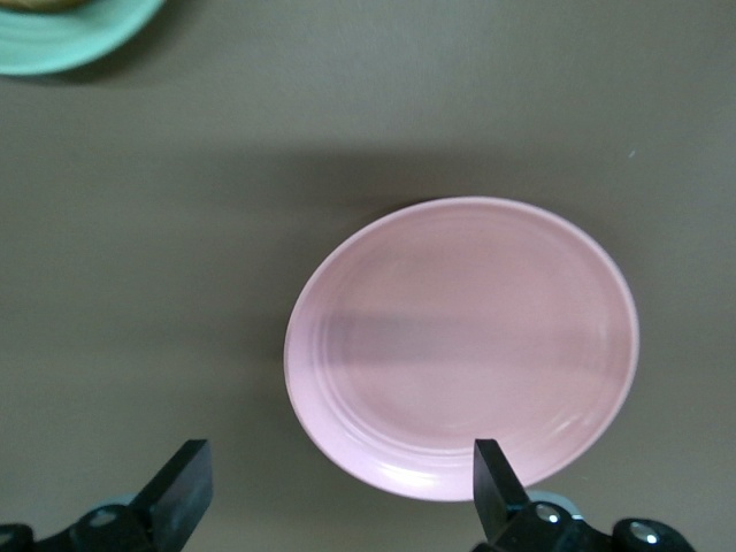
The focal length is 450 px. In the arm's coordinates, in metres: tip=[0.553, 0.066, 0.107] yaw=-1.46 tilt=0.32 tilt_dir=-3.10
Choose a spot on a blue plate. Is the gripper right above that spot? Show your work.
Blue plate: pixel (39, 43)
Going straight down, the gripper lands at: (357, 312)
Gap right in the image ~ -0.144 m
Gap up in the image ~ 0.145 m
Image right, in the arm's axes = (cos(yaw), sin(yaw)) = (cos(-1.46), sin(-1.46)) = (0.111, -0.994)
Image up, in the arm's axes = (-sin(yaw), cos(yaw)) = (0.994, 0.111)
Move = gap right * image right + gap up * image up = -0.144 * (0.111, -0.994) + 0.145 * (0.994, 0.111) = (0.128, 0.159) m
New position = tip + move = (0.553, 0.066) + (0.128, 0.159) = (0.681, 0.225) m
Distance to move = sqrt(0.128**2 + 0.159**2) = 0.204 m
Lined up (within 0.02 m)? 0.204 >= 0.02, so no
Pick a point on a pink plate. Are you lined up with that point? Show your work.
Pink plate: pixel (468, 319)
Going straight down, the gripper lands at: (357, 312)
Gap right in the image ~ 0.067 m
Gap up in the image ~ -0.006 m
Image right, in the arm's axes = (cos(yaw), sin(yaw)) = (cos(-1.46), sin(-1.46)) = (0.111, -0.994)
Image up, in the arm's axes = (-sin(yaw), cos(yaw)) = (0.994, 0.111)
Move = gap right * image right + gap up * image up = 0.067 * (0.111, -0.994) + (-0.006) * (0.994, 0.111) = (0.001, -0.067) m
New position = tip + move = (0.553, 0.066) + (0.001, -0.067) = (0.554, -0.001) m
Distance to move = sqrt(0.001**2 + (-0.067)**2) = 0.067 m
Lined up (within 0.02 m)? 0.067 >= 0.02, so no
